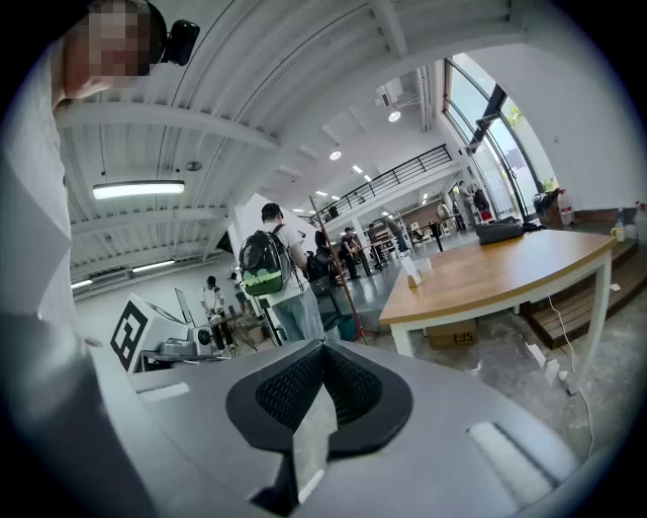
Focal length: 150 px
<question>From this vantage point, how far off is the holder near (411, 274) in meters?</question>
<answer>Its depth is about 0.68 m.</answer>
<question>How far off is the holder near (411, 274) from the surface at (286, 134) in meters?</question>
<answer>Just about 2.24 m.</answer>
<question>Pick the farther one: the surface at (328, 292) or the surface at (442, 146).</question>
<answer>The surface at (442, 146) is more distant.</answer>
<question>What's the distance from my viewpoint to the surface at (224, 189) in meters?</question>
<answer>I'd estimate 2.40 m.</answer>
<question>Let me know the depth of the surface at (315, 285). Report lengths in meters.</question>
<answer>1.76 m or so.</answer>
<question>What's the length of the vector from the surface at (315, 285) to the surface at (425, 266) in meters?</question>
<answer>That's roughly 1.20 m.</answer>
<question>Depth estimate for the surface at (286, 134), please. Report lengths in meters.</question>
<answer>Somewhere near 1.68 m.</answer>
